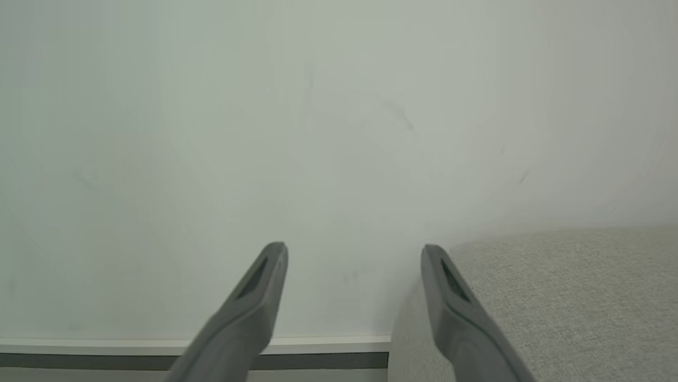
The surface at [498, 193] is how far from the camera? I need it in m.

0.437m

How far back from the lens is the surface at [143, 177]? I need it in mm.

441mm

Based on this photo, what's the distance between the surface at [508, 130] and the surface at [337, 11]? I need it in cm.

23.8cm

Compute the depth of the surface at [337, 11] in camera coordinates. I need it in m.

0.357m

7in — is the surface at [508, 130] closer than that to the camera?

no

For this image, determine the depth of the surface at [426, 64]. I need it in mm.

375mm

